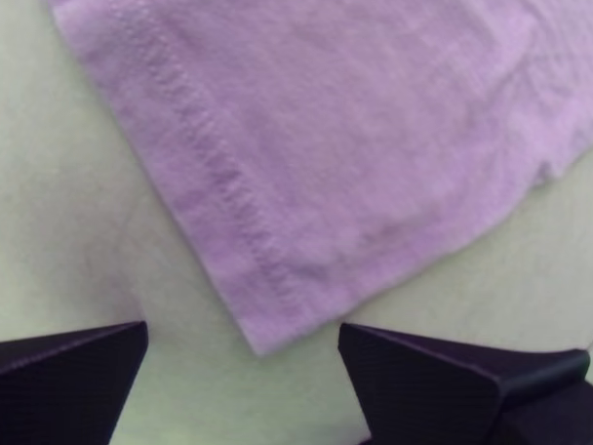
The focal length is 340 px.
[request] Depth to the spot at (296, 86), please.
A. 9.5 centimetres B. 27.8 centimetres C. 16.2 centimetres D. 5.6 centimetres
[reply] A
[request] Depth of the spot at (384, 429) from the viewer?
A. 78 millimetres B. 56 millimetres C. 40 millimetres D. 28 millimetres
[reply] A
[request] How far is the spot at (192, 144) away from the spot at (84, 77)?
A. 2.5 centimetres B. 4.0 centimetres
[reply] B
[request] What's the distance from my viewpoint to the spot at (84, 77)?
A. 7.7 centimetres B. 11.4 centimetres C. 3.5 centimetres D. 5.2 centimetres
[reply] A
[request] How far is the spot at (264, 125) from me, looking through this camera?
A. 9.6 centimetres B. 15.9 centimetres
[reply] A
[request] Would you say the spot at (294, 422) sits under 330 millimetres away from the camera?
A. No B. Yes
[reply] B
